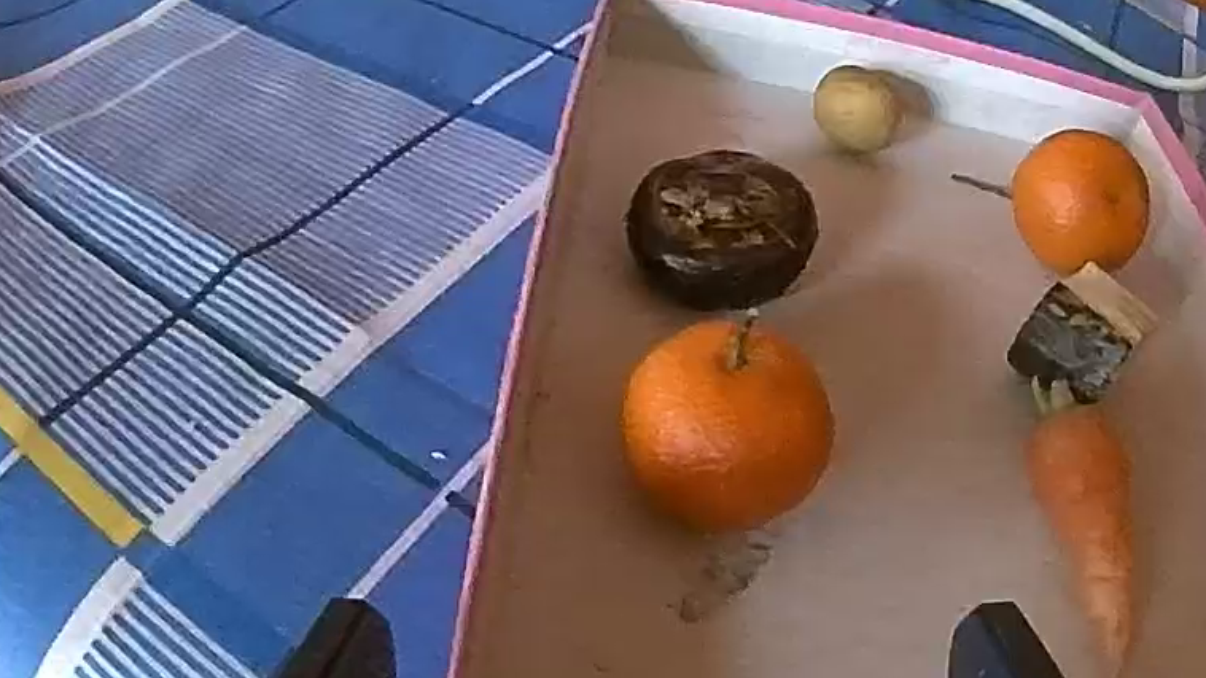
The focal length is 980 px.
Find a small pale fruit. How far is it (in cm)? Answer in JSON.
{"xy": [856, 107], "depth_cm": 27.4}
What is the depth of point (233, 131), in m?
0.256
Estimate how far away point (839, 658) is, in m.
0.173
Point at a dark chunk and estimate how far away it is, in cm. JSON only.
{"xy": [1076, 338], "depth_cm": 20.9}
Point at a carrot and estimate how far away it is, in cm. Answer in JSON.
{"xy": [1087, 518], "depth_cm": 18.8}
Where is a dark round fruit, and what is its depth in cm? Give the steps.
Pixel: (721, 226)
Edge pixels: (626, 233), (818, 233)
Apparent size = 818 − 626 = 192 px
Real size ≈ 4.5 cm
Depth = focal length × real size ÷ apparent size = 980 × 4.5 ÷ 192 = 23.0 cm
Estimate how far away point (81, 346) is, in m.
0.192
